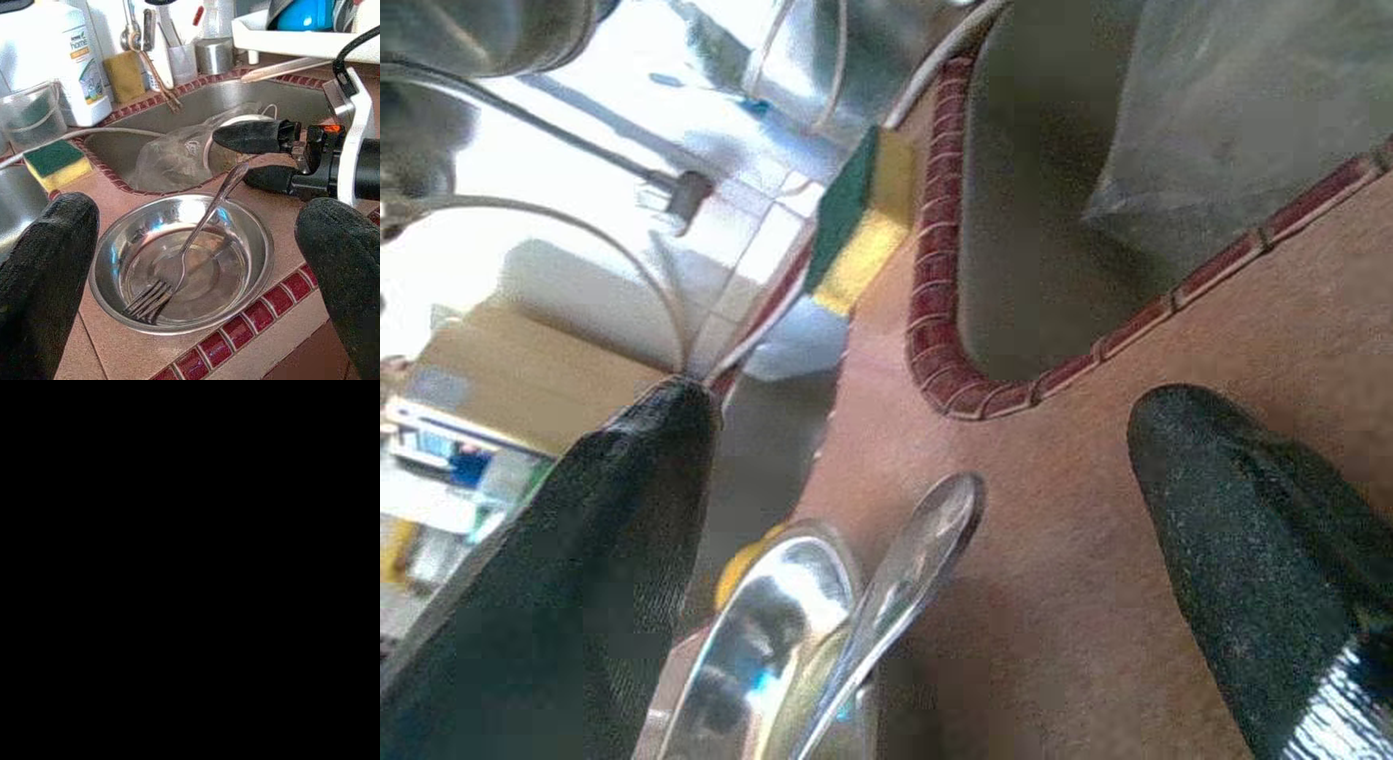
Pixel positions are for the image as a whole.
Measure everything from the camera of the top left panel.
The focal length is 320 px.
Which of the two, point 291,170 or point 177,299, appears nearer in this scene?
point 177,299

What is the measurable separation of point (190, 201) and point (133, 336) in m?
0.128

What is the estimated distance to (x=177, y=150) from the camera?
2.028 ft

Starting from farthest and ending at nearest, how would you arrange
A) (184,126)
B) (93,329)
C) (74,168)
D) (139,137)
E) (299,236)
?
1. (184,126)
2. (139,137)
3. (74,168)
4. (93,329)
5. (299,236)

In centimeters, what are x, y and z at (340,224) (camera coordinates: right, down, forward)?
(3.9, 0.9, 8.5)

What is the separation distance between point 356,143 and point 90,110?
451 mm

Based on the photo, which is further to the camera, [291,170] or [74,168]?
[74,168]

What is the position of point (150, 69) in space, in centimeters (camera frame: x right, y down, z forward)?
(-8.0, -24.6, 64.6)

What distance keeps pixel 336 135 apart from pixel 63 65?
0.446 meters

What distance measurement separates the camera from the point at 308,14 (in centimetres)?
64.6

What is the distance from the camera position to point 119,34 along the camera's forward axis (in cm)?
63.5

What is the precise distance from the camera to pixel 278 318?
230mm

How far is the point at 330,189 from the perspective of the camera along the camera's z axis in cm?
25.3

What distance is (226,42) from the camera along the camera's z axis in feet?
2.268

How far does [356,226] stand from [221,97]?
675 millimetres

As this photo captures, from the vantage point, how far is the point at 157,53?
63.3 centimetres

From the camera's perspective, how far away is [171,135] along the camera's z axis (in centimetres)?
64.0

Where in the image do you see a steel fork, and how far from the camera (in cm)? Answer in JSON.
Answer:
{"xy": [174, 269], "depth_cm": 26.8}
